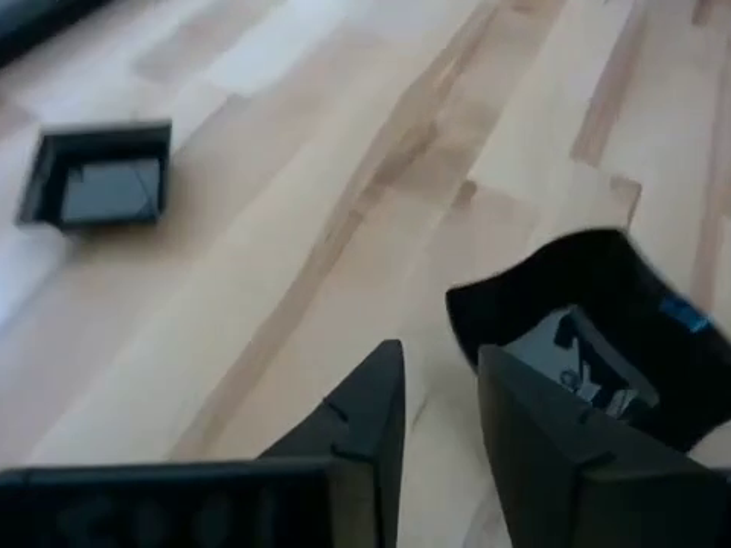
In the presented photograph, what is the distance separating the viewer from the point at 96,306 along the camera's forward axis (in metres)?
0.218

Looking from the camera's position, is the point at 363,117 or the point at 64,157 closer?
the point at 64,157

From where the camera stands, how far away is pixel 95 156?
25.2cm

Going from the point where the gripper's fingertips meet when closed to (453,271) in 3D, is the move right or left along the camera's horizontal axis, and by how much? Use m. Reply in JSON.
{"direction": "right", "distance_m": 0.023}

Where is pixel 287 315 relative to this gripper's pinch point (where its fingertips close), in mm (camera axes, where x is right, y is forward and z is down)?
(-52, 107, -2)

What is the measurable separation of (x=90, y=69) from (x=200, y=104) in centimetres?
7.6

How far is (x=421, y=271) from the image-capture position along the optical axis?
22.7 centimetres

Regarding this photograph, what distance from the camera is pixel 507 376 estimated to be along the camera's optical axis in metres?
0.085

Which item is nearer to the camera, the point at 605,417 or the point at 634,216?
the point at 605,417

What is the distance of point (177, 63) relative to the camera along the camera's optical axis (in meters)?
0.311

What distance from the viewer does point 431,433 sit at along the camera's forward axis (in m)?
0.188

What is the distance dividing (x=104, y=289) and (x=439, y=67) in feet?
0.753

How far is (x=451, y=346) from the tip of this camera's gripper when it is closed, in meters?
0.101

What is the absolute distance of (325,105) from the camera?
29.0 cm

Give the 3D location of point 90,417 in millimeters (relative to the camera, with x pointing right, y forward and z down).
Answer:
(-103, 192, 54)

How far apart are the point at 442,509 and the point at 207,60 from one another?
0.286 metres

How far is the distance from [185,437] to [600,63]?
32.7 cm

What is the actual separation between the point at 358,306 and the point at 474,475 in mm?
84

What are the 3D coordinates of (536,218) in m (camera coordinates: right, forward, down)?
(0.087, 0.244, -0.028)

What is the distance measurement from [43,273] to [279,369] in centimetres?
11.7

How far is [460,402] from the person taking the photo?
19.4 cm

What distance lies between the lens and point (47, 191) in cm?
23.5

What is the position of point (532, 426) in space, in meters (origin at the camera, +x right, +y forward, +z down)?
(0.024, 0.070, 0.022)

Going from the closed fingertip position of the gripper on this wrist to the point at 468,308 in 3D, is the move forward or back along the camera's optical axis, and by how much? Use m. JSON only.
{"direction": "forward", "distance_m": 0.072}

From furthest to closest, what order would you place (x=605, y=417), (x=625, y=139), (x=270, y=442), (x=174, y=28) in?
(x=174, y=28) → (x=625, y=139) → (x=270, y=442) → (x=605, y=417)

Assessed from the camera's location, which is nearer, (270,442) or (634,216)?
(270,442)

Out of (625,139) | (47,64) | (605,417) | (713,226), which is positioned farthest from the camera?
(47,64)
